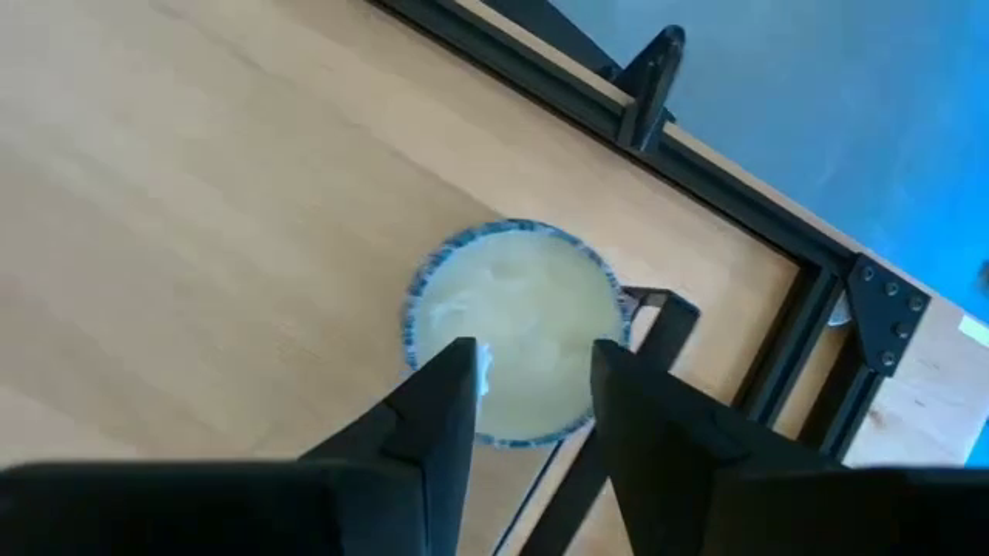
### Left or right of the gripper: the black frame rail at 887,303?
That's right.

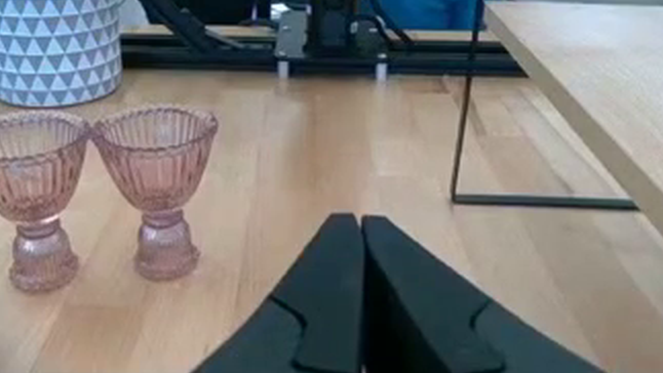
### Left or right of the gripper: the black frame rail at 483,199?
That's right.

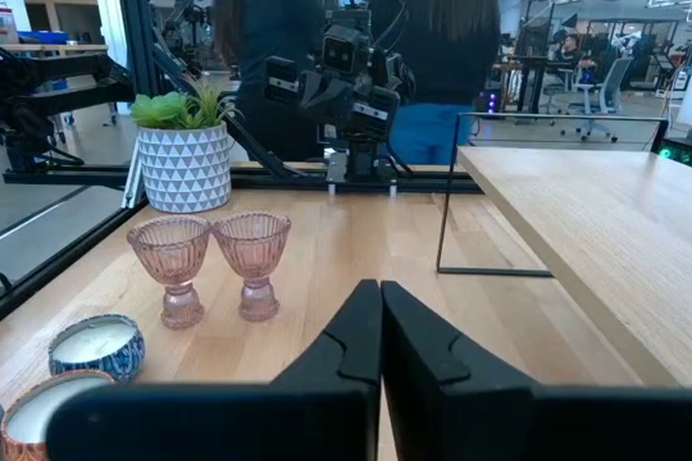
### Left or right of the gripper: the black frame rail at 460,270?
That's right.

